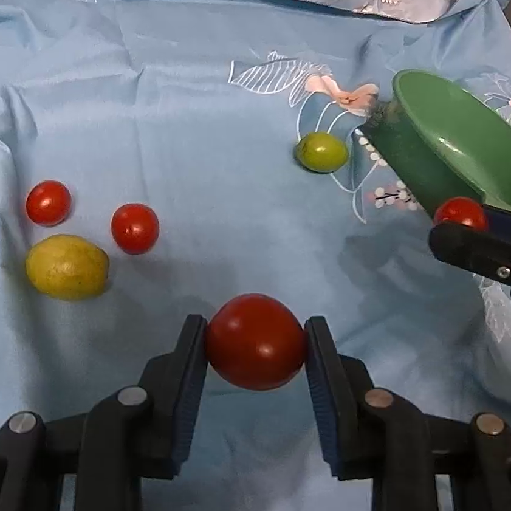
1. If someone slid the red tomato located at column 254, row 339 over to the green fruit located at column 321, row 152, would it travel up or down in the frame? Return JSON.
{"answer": "up"}
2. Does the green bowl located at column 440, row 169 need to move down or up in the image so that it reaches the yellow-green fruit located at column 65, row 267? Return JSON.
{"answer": "down"}
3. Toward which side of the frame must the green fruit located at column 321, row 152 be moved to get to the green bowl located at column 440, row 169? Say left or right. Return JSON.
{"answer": "right"}
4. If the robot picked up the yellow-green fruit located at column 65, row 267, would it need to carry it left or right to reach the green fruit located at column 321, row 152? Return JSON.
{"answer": "right"}
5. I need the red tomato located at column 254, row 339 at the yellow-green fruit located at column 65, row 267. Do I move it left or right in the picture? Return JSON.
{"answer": "left"}
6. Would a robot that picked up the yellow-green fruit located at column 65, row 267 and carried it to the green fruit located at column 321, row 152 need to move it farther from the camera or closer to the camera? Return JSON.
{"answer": "farther"}
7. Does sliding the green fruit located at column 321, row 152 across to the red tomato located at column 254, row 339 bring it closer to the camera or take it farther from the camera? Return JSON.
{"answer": "closer"}
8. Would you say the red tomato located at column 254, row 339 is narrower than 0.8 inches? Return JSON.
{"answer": false}
